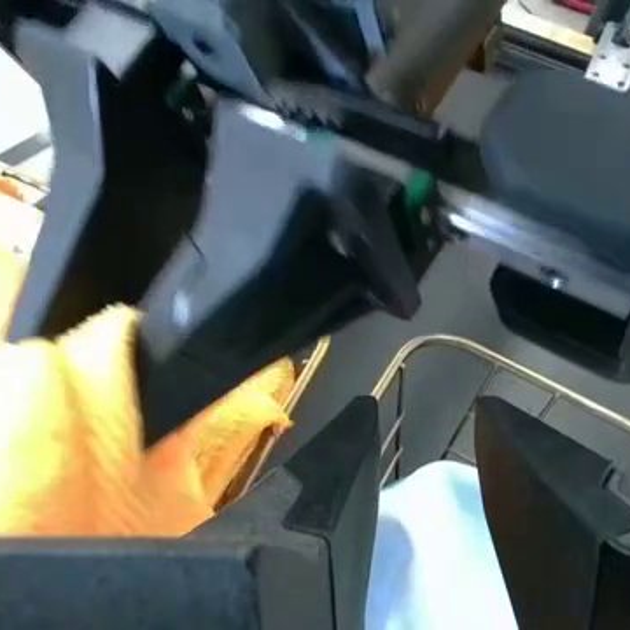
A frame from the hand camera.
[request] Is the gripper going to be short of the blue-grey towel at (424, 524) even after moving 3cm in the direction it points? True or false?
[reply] true
